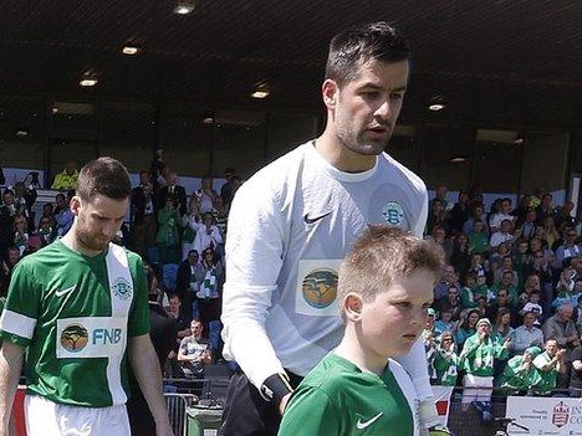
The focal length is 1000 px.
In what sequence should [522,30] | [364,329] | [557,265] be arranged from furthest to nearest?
[557,265], [522,30], [364,329]

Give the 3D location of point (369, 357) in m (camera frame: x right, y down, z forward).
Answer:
(0.21, 0.36, 2.62)

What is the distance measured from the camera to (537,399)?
1246cm

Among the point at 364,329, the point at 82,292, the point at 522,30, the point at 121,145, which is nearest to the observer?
the point at 364,329

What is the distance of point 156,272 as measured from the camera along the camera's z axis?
55.6 feet

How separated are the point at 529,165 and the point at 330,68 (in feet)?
71.5

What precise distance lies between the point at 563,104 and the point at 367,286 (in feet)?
66.6

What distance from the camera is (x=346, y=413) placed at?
2.53 metres

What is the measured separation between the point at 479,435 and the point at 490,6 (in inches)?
234

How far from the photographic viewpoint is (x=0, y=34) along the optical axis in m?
16.3

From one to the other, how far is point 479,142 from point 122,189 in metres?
20.5

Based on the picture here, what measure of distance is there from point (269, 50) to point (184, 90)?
172 inches

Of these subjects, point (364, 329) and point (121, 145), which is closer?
point (364, 329)

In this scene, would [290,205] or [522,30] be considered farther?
[522,30]

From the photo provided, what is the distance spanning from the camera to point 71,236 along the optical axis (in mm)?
4446

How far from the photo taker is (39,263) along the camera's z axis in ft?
14.2

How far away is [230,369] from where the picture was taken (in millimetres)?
13069

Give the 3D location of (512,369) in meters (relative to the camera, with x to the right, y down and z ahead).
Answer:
(3.00, 2.05, 13.52)

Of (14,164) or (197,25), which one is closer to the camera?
(197,25)

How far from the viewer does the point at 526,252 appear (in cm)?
1831

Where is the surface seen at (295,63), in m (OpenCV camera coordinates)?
(0.08, -2.81, 18.32)

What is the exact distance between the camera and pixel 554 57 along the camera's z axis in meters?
17.2

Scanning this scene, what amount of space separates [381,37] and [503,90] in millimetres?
17856
